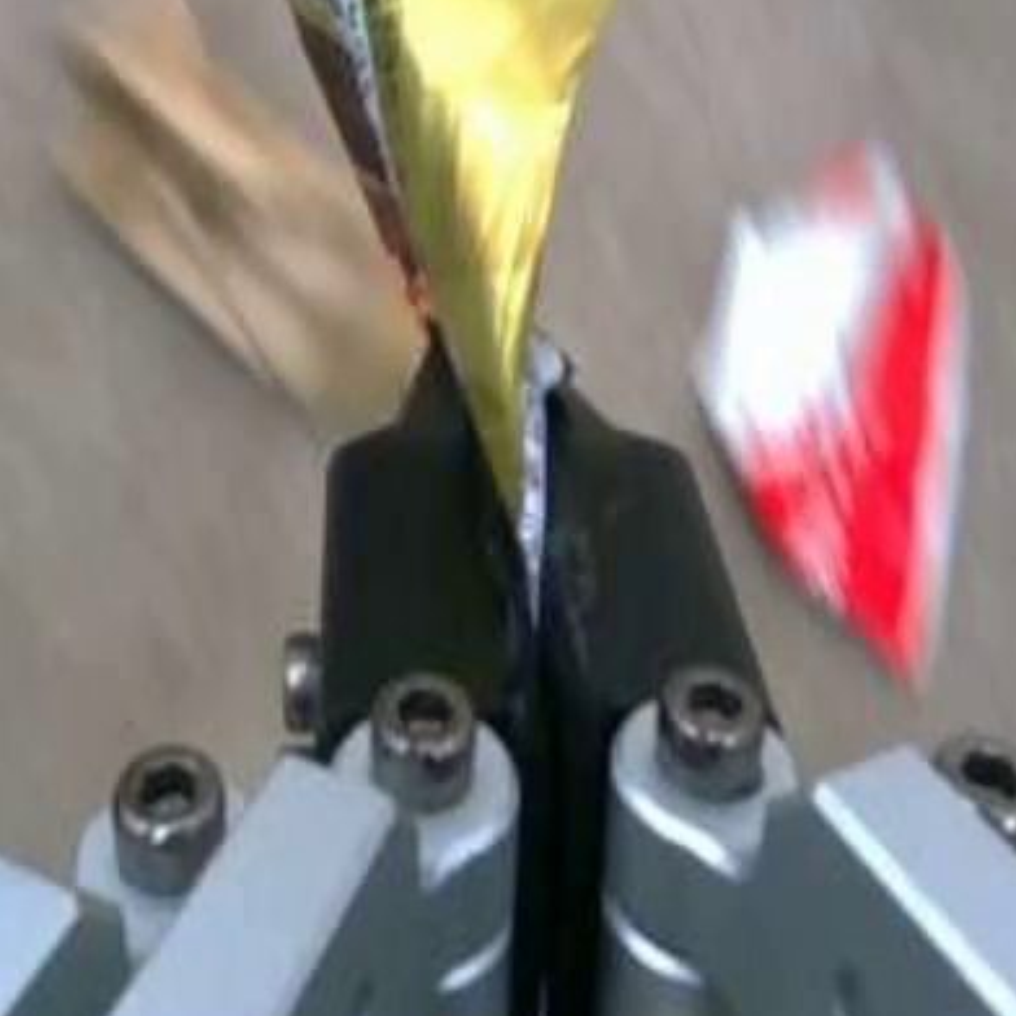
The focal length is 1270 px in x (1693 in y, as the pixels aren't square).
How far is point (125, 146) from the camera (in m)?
0.51
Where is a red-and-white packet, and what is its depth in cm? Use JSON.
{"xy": [830, 366], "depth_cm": 50.7}
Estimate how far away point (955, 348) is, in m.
0.56
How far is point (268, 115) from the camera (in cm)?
57.5
